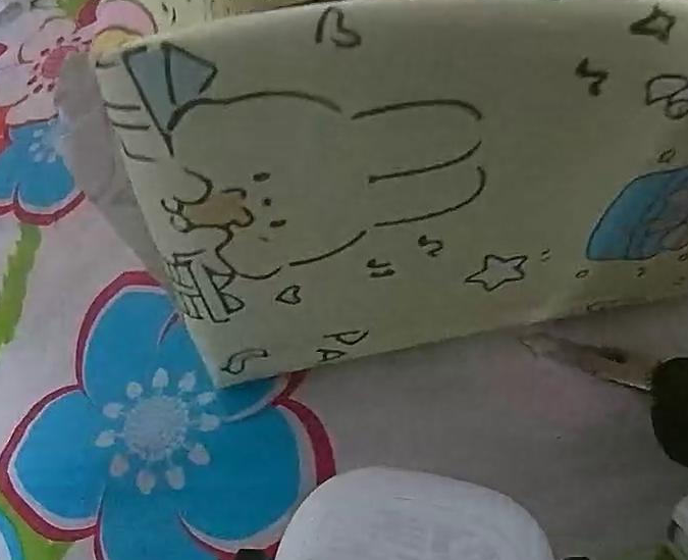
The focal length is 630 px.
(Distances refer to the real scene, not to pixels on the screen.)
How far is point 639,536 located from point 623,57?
4.21 inches

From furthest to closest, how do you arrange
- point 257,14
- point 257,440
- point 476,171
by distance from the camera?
point 257,440 > point 476,171 > point 257,14

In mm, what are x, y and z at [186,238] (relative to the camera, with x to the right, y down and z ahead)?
(-26, -7, 101)

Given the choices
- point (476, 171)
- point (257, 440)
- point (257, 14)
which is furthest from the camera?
point (257, 440)

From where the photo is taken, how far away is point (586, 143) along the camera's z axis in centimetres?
9.5

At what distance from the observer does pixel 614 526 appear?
5.01 inches

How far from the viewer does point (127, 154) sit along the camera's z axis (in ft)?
0.285

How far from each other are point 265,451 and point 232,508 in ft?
0.051

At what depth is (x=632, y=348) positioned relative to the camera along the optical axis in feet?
0.501

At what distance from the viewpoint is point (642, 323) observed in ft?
0.514

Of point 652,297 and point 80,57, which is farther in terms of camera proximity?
point 652,297

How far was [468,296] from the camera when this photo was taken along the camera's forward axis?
13.2cm

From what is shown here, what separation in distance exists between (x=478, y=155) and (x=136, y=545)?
0.112 m

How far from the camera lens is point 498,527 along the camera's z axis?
0.329 ft

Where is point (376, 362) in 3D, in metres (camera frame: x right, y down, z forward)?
(0.008, 0.020, 0.153)

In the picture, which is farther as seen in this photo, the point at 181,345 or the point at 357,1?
the point at 181,345

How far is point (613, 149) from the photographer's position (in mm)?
97

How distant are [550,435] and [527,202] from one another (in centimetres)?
6.4

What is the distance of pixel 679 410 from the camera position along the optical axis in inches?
4.87

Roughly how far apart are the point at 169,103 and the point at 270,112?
14 millimetres

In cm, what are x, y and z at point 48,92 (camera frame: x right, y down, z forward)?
(-12.1, -8.1, 23.0)

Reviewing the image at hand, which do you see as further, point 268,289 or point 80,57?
point 268,289

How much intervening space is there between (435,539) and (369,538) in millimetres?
11
